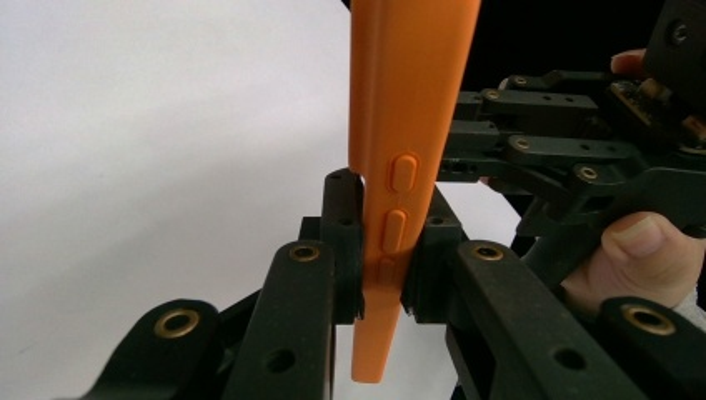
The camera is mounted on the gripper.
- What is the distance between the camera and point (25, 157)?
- 18.1 cm
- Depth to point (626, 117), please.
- 14.6 cm
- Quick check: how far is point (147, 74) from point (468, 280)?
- 26.3 cm
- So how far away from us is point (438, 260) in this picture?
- 8.4 cm
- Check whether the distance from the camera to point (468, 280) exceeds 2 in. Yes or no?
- Yes
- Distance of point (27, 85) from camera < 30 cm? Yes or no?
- Yes
